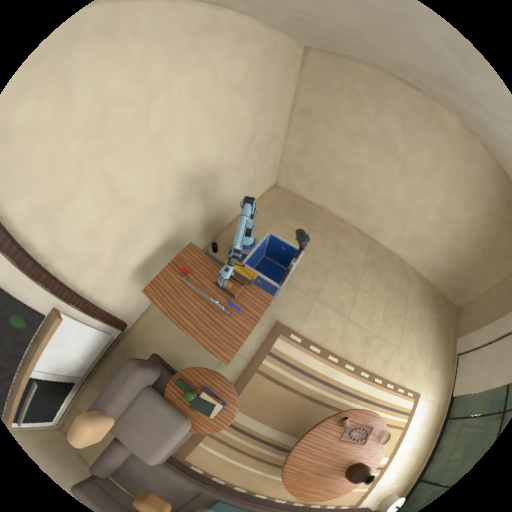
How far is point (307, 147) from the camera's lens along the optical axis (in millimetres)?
2848

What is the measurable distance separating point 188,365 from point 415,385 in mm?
3608

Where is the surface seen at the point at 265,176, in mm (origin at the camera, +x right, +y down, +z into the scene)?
(180, -1505, 3231)

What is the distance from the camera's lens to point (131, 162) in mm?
994

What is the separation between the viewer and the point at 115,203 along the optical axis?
1.058m

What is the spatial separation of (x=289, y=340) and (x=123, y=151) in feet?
8.256

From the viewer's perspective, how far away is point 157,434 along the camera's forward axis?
85.5 cm

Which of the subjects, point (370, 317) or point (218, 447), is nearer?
point (218, 447)

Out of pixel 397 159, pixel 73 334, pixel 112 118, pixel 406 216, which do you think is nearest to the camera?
pixel 112 118

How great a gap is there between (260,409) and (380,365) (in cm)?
183.2

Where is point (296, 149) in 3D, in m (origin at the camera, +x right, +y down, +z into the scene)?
(0.767, -2.017, 2.996)

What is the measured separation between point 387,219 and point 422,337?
2404 millimetres

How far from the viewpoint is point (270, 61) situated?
1.291m

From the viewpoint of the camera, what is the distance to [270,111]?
2039 millimetres

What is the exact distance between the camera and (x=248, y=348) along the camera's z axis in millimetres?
1995

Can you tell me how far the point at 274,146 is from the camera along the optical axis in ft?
9.218

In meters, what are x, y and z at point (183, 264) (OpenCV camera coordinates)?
(-0.683, 0.080, 1.628)

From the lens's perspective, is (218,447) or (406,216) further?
(406,216)

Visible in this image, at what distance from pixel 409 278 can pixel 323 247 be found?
2155mm

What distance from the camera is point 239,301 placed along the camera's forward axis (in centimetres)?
150.2

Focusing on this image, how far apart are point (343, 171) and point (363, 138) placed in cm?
75.1

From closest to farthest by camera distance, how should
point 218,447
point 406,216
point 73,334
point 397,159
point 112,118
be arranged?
1. point 112,118
2. point 73,334
3. point 218,447
4. point 397,159
5. point 406,216

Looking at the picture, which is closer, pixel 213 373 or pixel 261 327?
pixel 213 373
